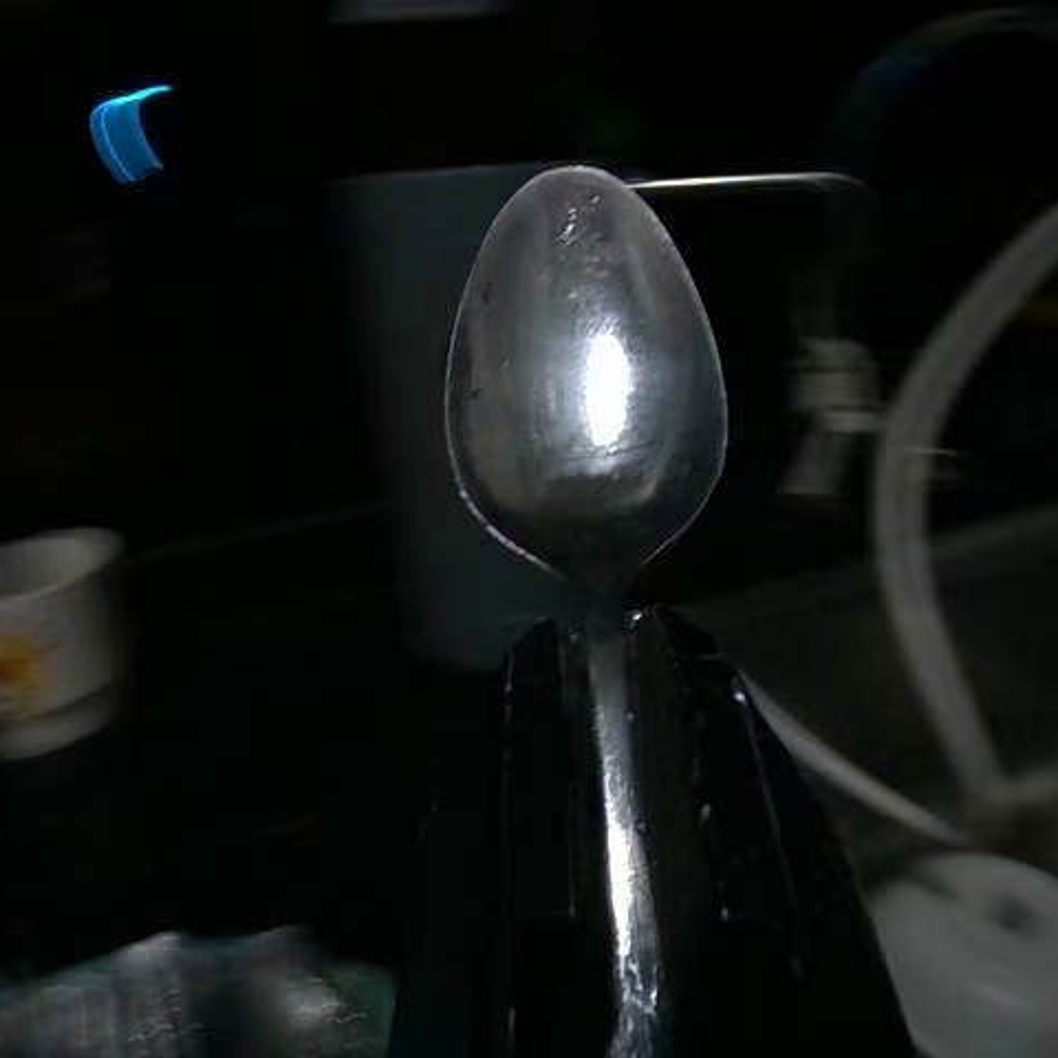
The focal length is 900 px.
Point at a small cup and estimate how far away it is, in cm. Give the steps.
Pixel: (16, 616)
Endpoints: (8, 545), (73, 739)
Apparent size = √((73 − 8)² + (739 − 545)²) = 205 px
Real size ≈ 9.9 cm
Depth = focal length × real size / apparent size = 900 × 9.9 / 205 = 43.5 cm
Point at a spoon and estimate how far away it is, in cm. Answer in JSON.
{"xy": [585, 386], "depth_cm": 12.1}
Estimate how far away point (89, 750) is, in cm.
43.2
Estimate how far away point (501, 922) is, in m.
0.068
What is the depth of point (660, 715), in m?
0.087
